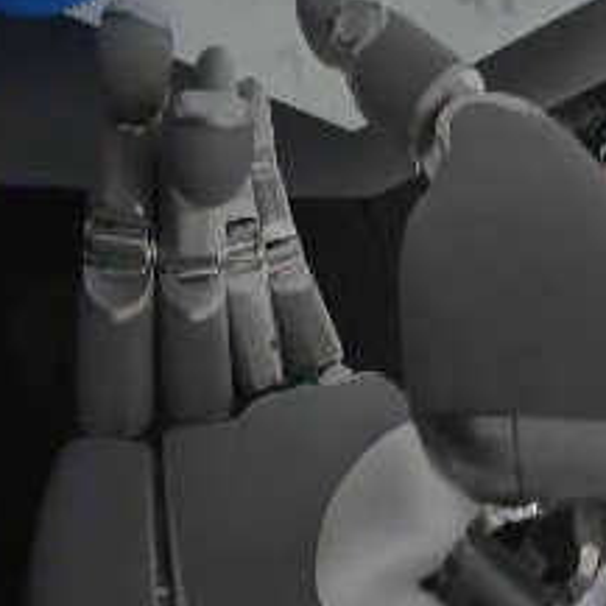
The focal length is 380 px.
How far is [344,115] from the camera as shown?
0.961 feet

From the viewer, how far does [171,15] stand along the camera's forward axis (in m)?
0.133

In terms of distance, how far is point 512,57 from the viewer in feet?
0.918

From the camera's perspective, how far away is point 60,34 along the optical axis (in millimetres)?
126

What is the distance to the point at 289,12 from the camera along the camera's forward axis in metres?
0.152

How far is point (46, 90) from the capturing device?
157mm

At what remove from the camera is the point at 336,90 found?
0.810 feet
